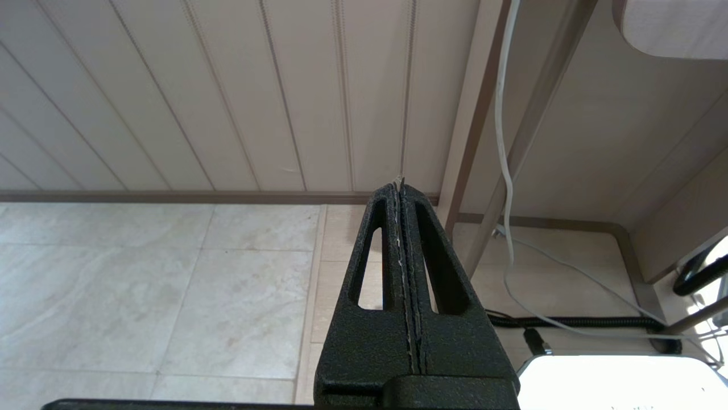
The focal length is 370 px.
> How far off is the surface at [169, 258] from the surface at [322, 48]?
63.5 cm
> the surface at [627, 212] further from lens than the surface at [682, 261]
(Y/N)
Y
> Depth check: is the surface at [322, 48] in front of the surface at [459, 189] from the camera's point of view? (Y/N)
Y
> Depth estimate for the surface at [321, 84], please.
71.1 cm
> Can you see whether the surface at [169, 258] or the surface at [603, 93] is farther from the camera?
the surface at [169, 258]
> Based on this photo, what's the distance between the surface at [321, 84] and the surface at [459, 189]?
35.7 cm
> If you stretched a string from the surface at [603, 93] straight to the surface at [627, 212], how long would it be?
39.7 cm
